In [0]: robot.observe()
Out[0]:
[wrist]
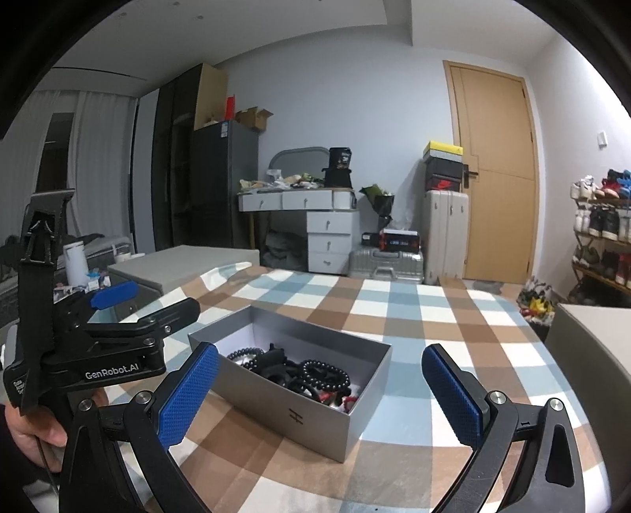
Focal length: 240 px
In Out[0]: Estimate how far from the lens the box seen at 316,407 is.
About 0.5 feet.

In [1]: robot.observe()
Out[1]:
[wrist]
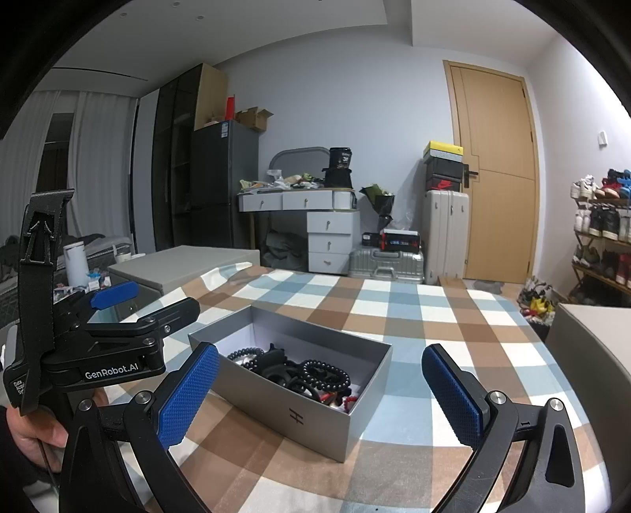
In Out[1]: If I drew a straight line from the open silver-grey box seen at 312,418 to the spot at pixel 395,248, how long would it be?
About 4.5 feet.

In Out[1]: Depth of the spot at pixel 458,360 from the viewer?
About 0.9 feet.

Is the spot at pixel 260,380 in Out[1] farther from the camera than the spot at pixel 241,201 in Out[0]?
No.

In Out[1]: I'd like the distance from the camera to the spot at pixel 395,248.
About 4.7 feet.

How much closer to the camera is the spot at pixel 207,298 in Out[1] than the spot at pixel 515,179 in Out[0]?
3.5 feet.

